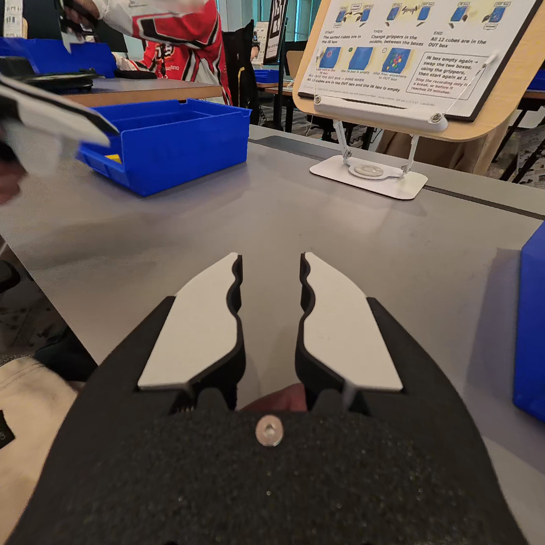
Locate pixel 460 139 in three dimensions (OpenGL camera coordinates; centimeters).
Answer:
(26.4, 18.7, -32.1)

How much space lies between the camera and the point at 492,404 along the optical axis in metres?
0.173

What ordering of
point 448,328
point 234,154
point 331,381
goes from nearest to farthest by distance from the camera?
point 331,381
point 448,328
point 234,154

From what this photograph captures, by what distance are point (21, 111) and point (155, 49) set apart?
1252 mm

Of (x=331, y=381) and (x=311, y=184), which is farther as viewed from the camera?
(x=311, y=184)

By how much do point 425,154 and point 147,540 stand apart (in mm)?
1960

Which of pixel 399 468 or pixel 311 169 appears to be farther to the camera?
pixel 311 169

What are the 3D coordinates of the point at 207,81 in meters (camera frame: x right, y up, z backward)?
(-0.310, 0.919, -1.097)

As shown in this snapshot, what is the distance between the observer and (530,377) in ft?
0.536

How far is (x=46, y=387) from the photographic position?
0.243 m

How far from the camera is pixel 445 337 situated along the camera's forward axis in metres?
0.215

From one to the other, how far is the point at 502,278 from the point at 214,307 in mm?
358

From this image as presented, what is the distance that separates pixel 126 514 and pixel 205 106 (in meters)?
0.686

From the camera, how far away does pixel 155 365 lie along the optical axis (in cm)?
6.6

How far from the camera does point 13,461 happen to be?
7.78 inches

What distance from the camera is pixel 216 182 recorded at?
0.455m

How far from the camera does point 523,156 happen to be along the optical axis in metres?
1.667
